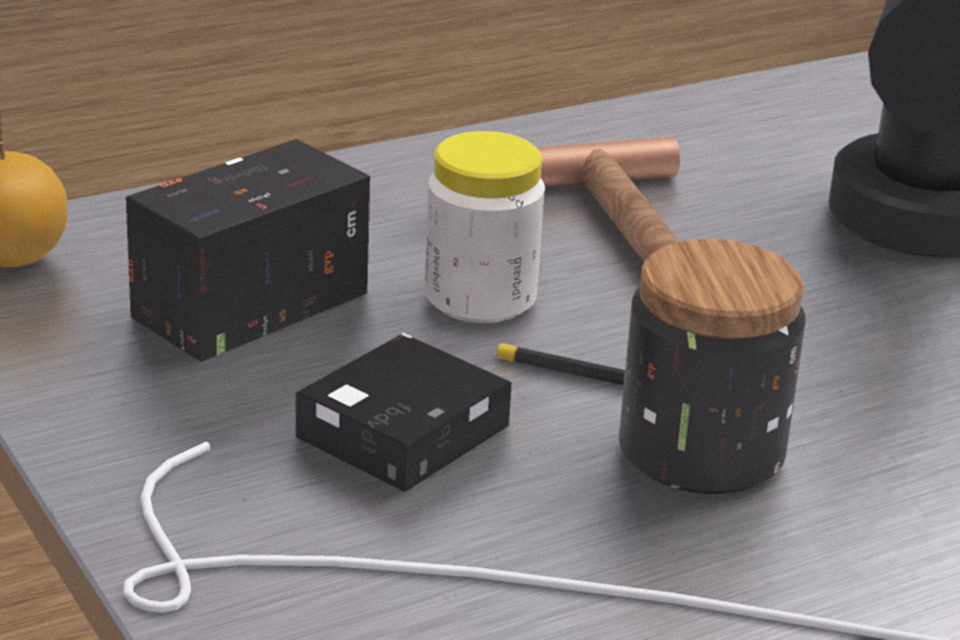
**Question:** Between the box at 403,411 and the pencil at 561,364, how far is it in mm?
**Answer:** about 125 millimetres

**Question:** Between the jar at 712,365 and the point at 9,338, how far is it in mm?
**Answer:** about 395 millimetres

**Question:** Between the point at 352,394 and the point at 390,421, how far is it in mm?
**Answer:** about 31 millimetres

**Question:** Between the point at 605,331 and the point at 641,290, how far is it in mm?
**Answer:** about 159 millimetres

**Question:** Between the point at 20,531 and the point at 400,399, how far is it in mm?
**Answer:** about 1246 millimetres

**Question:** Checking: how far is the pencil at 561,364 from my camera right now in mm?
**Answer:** about 1114 millimetres

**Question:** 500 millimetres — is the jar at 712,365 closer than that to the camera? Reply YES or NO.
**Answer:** NO

